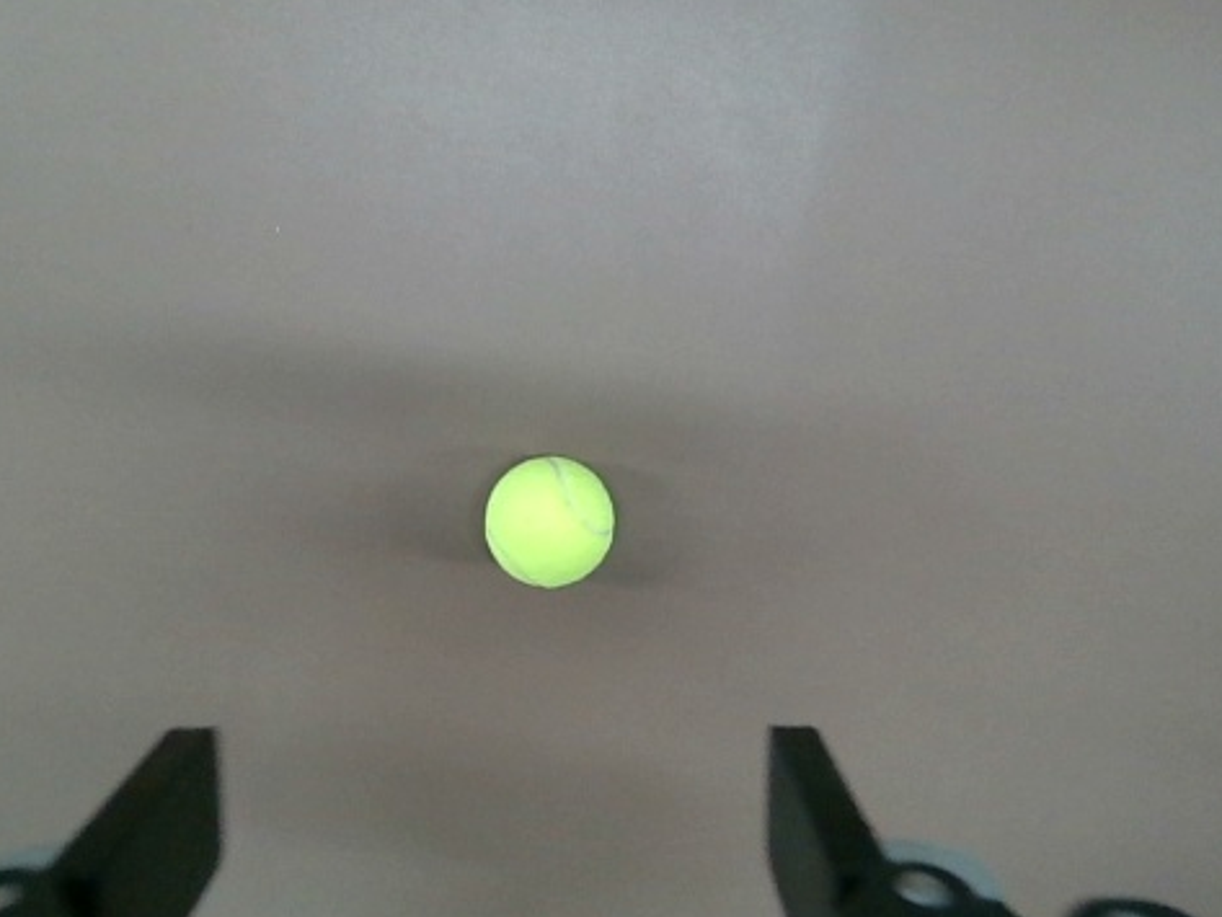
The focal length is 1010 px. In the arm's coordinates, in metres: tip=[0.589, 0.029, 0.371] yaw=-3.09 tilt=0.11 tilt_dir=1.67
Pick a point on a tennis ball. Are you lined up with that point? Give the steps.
Tennis ball: at (546, 504)
Spot straight below the gripper: (535, 356)
Offset right in the picture ≈ 0.005 m
Offset up in the picture ≈ -0.066 m
Picture right, in the arm's axes = (cos(yaw), sin(yaw)) = (cos(-3.09), sin(-3.09)) = (-0.999, -0.052)
Picture up, in the arm's axes = (-sin(yaw), cos(yaw)) = (0.052, -0.999)
Move = offset right × picture right + offset up × picture up = 0.005 × (-0.999, -0.052) + (-0.066) × (0.052, -0.999) = (-0.008, 0.066) m
Target = tip + move = (0.589, 0.029) + (-0.008, 0.066) = (0.581, 0.095) m
Length of the move = √((-0.008)² + 0.066²) = 0.066 m
Lined up (within 0.02 m)? 0.066 ≥ 0.02, so no
